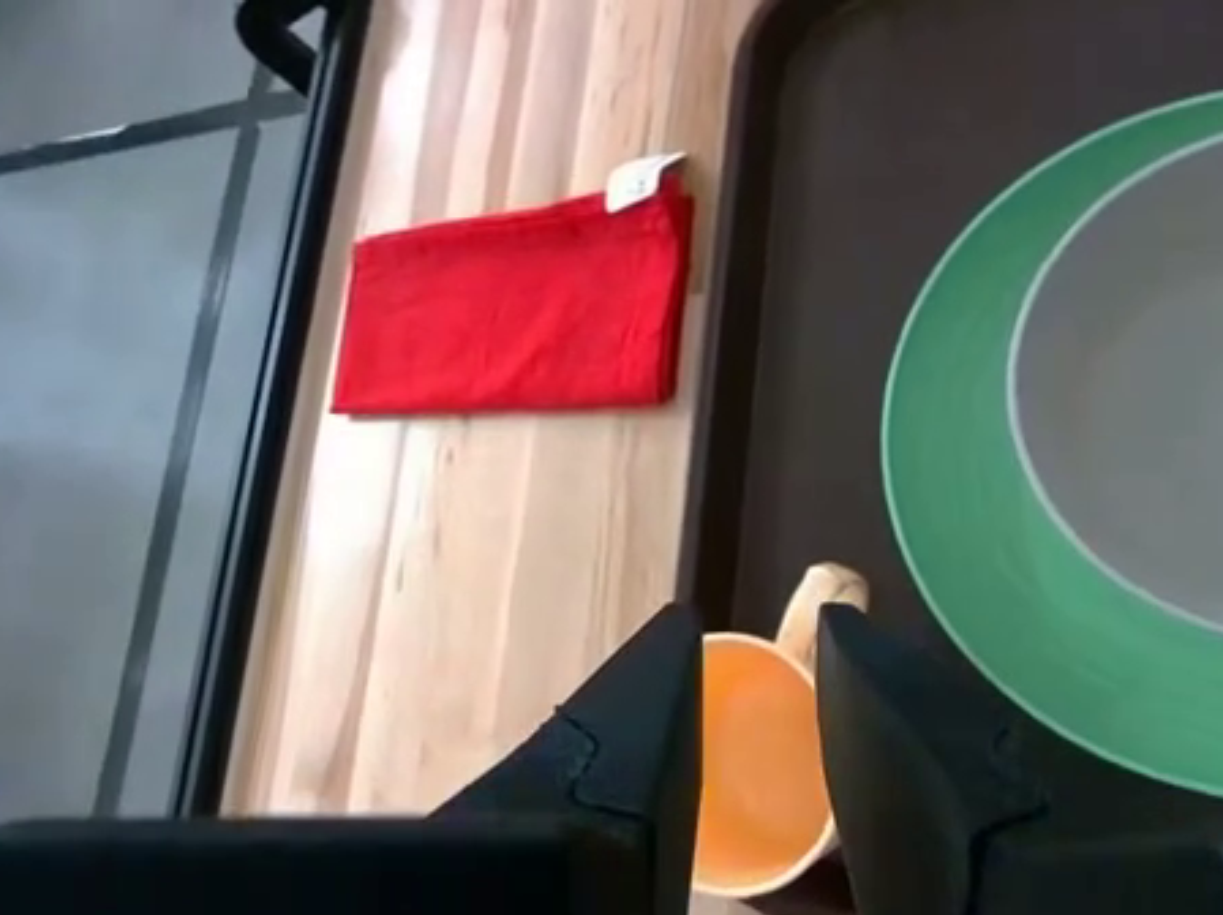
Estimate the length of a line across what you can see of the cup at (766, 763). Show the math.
Physical size ≈ 9.7 cm
Edges: (748, 898), (788, 604)
Size in the image = √((788 − 748)² + (898 − 604)²) = 297 px
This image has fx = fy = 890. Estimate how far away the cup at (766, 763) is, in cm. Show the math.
Distance from the camera = focal length × physical size ÷ size in the image = 890 × 9.7 ÷ 297 = 29.1 cm
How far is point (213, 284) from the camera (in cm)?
195.1
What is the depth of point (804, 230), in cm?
42.8
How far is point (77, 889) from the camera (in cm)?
3.5
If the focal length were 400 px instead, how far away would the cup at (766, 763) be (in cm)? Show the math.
Distance from the camera = focal length × physical size ÷ size in the image = 400 × 9.7 ÷ 297 = 13.1 cm
